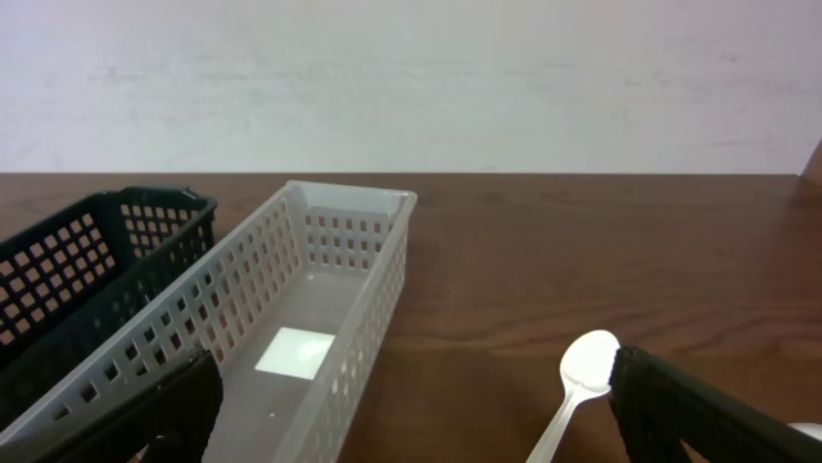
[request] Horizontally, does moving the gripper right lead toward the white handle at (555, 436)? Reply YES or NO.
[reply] YES
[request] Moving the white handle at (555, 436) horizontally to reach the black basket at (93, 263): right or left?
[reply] left
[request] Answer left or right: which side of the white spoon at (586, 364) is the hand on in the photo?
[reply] left
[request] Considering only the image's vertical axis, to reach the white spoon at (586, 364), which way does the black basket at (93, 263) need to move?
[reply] down
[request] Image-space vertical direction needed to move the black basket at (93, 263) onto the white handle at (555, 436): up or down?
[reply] down
